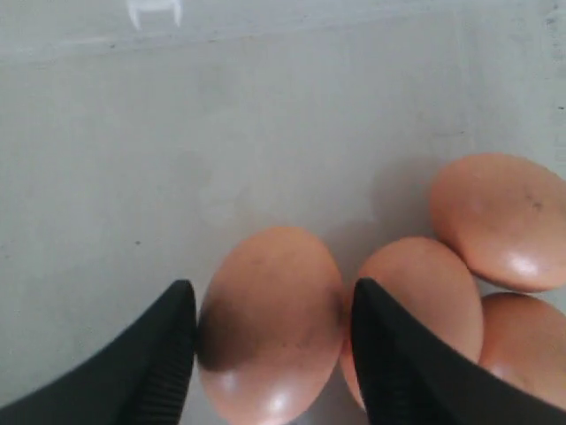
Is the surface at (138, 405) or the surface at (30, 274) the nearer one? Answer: I'd say the surface at (138, 405).
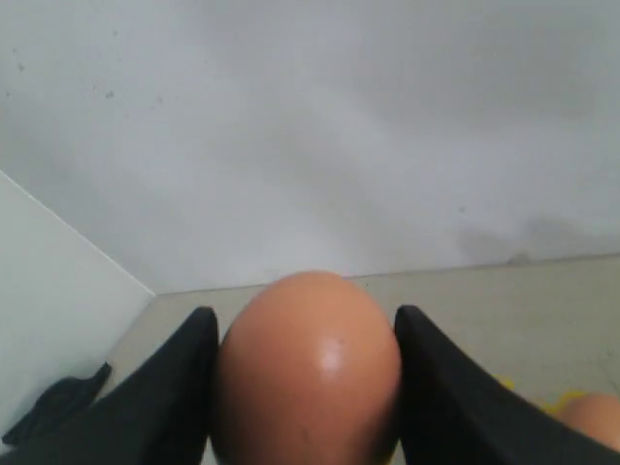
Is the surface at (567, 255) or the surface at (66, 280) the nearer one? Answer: I'd say the surface at (567, 255).
